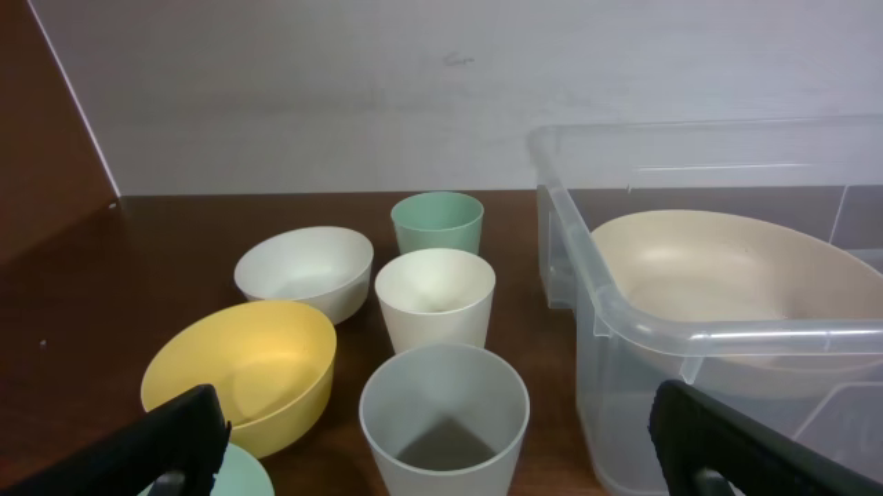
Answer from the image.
Prompt: Which way is the container at (787, 172), left or right of the gripper jaws?
Response: Right.

Prompt: how far left or right do the fingers have to go to be in line with the bowl at (255, 350)
[m]
Response: Left 0.144 metres.

Prompt: How far in the gripper's pointing direction does the bowl at (255, 350) lie beyond the fingertips? [m]
Response: About 0.202 metres.

Prompt: Which is closer to the manipulator's fingertips, the green cup at (436, 218) or the white cup at (433, 284)?
Response: The white cup.

Prompt: Quick check: fingertips to the container at (787, 172), along the approach axis, how far? [m]
Response: About 0.314 metres.

